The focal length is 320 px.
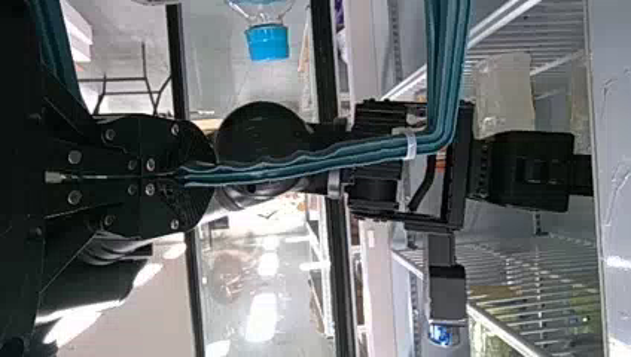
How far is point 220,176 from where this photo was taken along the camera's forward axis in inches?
6.15

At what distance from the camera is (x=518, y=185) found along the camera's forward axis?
0.227 metres

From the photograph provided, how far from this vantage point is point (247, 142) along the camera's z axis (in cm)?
24.7

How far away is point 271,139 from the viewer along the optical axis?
0.248 meters
